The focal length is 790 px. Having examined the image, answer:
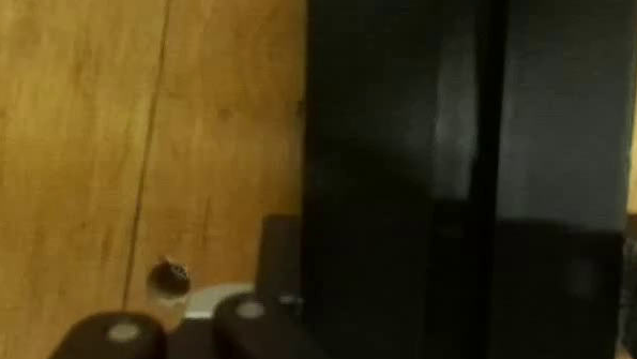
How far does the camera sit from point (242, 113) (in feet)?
0.547

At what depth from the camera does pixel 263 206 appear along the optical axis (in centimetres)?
17.0

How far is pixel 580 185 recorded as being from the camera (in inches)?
5.99

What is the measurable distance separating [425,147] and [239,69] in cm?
4.4

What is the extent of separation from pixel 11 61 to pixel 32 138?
0.017 m

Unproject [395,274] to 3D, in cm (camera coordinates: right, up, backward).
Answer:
(1.5, -1.8, -15.4)

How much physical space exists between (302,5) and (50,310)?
87mm

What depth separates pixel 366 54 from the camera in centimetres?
14.6

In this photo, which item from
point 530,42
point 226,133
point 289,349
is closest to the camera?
point 289,349

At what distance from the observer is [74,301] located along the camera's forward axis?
0.174 meters

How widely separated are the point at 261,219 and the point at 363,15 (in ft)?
0.167

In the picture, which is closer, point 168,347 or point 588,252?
point 168,347

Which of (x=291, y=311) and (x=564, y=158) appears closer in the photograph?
(x=291, y=311)

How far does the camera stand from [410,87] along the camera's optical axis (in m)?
0.147

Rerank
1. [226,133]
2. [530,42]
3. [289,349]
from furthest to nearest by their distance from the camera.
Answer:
[226,133] > [530,42] > [289,349]

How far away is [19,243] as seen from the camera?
17.2 cm

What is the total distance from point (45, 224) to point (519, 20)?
10.8 cm

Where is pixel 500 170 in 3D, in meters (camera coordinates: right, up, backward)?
(0.035, 0.002, -0.151)

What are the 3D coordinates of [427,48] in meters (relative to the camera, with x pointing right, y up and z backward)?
(0.020, 0.024, -0.146)

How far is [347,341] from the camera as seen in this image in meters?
0.157

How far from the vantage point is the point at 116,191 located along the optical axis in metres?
0.170

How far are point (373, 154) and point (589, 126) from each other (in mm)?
42
